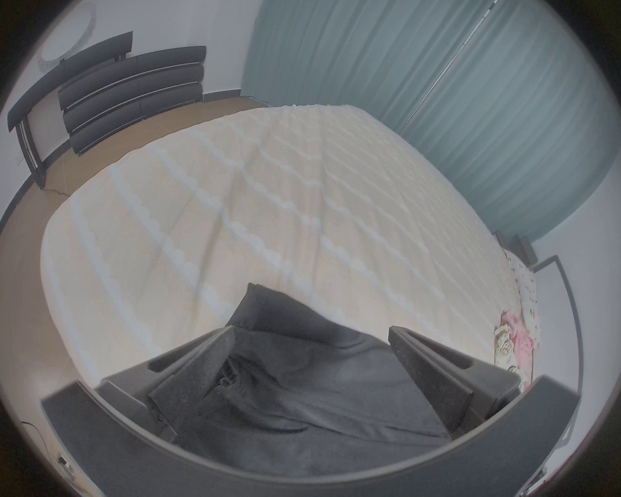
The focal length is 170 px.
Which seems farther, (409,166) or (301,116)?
(409,166)

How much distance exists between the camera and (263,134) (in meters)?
0.310

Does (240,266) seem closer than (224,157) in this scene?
Yes

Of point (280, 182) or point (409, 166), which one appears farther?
point (409, 166)

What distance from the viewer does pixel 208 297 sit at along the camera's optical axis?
0.146 meters

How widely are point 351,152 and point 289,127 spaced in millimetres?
175

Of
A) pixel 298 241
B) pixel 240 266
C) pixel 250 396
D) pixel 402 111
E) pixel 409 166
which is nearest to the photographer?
pixel 250 396

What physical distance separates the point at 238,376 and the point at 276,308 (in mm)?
73

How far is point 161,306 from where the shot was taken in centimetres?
12.3

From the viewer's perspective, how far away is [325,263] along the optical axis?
214 mm

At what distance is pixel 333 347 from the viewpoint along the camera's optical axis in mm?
161

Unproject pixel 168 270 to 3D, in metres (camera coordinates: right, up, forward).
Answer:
(-0.144, -0.022, 0.140)

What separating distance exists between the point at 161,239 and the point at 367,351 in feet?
0.873

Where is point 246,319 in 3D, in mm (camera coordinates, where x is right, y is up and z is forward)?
(-59, -67, 145)

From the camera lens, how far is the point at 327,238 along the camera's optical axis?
0.234m

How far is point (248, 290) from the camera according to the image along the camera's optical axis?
0.162 m

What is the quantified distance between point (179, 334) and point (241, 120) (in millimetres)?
414

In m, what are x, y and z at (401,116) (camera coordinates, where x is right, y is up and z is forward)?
(0.702, 1.012, 0.973)

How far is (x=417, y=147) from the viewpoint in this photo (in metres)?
1.068

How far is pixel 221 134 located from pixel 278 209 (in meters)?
0.212

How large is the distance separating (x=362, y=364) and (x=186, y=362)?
0.176 metres

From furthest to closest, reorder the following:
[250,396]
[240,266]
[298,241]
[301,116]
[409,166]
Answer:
[409,166]
[301,116]
[298,241]
[240,266]
[250,396]

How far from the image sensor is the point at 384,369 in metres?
0.165
